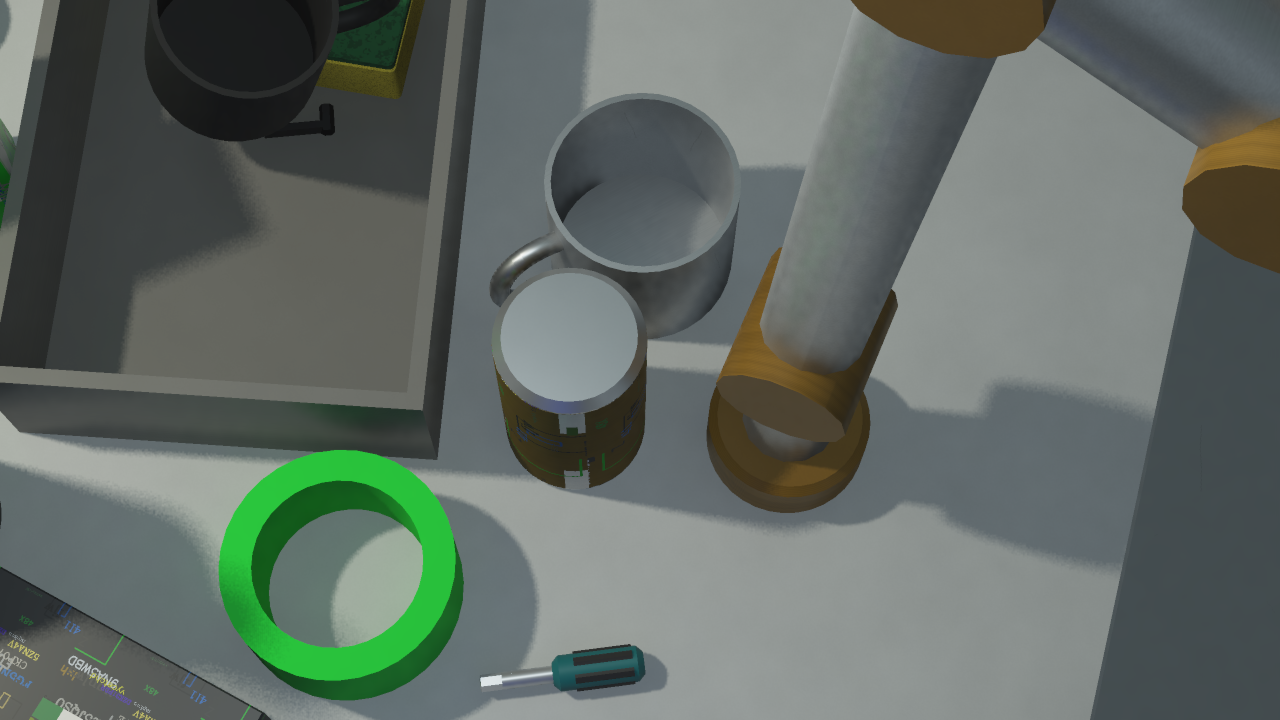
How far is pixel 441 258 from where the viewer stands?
931mm

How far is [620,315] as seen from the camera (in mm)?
863

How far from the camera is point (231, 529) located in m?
0.91

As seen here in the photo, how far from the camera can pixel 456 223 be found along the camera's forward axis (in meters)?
0.98

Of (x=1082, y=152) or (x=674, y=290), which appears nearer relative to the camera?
(x=674, y=290)

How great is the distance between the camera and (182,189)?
1011 millimetres

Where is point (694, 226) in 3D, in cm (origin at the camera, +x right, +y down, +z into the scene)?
(2.7, -6.6, 100.5)

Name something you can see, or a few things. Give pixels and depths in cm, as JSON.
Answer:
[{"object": "screwdriver", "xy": [576, 671], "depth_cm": 91.7}, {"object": "can", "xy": [572, 376], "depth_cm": 85.3}]

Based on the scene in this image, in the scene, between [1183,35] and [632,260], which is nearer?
[1183,35]

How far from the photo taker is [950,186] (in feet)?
3.34

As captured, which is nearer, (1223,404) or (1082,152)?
(1082,152)

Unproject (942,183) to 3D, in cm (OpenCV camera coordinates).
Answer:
(15.1, -8.8, 101.8)

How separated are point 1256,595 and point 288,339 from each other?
990 mm

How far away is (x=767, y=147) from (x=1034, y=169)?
134 mm

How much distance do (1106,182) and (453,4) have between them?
1.101ft

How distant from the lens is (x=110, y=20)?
3.422 feet

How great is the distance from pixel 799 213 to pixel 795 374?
0.12m

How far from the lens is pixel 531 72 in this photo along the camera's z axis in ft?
3.40
